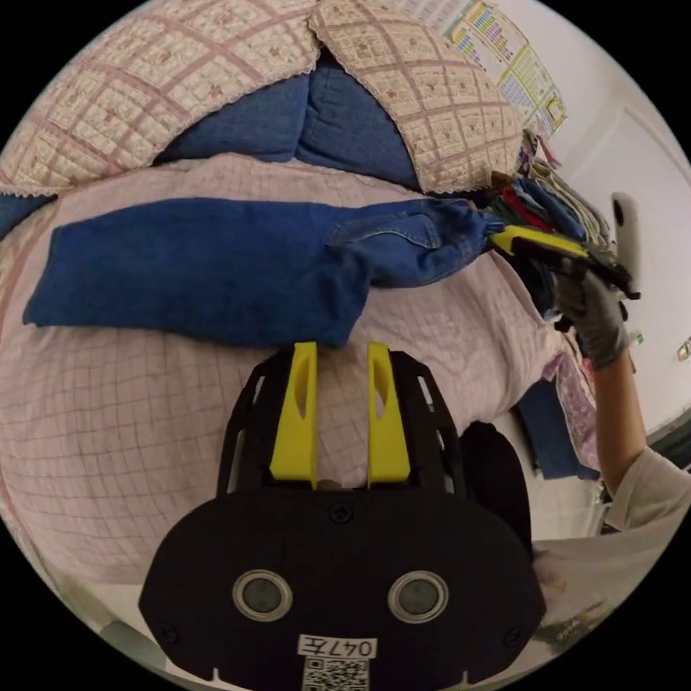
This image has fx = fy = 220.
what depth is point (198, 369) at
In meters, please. It's roughly 0.182 meters from the lens.
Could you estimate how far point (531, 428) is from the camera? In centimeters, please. That's 116.2 centimeters.
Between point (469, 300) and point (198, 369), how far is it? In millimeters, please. approx 498 millimeters
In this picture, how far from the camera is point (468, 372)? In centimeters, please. That's 33.7 centimeters.
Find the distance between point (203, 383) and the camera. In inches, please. The depth is 7.1 inches.
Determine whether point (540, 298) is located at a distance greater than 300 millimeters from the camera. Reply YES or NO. YES
